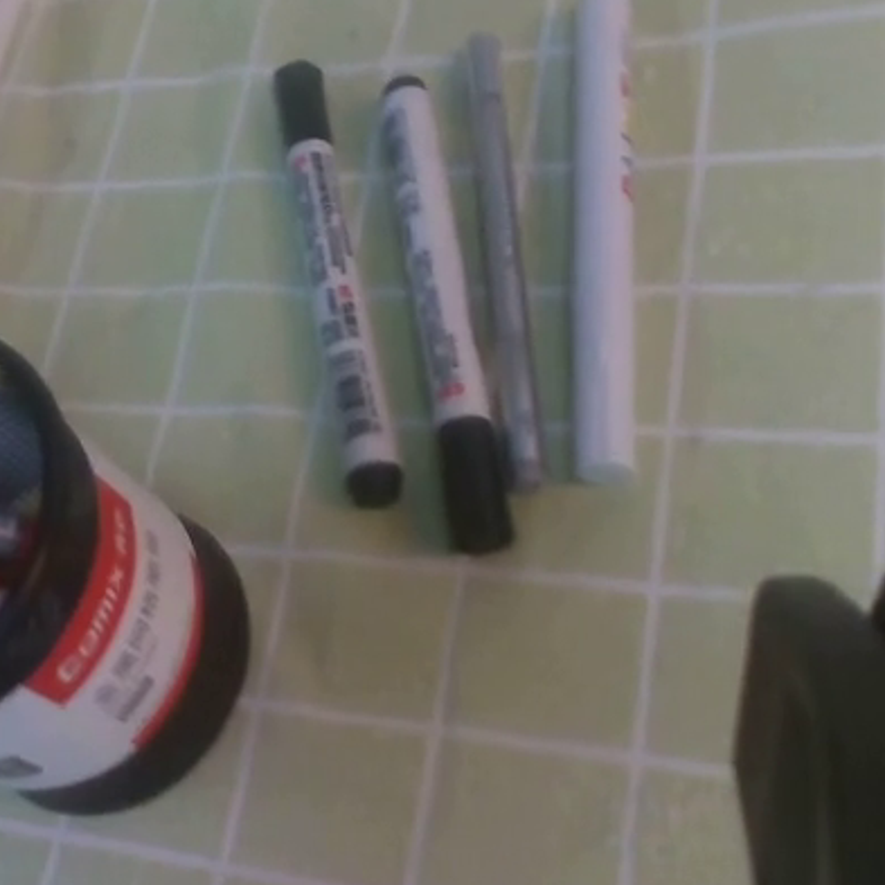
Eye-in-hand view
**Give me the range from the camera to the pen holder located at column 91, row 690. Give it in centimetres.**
29.4 centimetres

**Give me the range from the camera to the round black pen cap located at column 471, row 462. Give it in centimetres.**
33.5 centimetres

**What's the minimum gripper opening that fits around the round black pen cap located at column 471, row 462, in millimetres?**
15 millimetres

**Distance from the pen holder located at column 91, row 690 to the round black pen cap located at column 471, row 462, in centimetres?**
10.7 centimetres

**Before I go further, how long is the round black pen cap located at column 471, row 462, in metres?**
0.035 metres

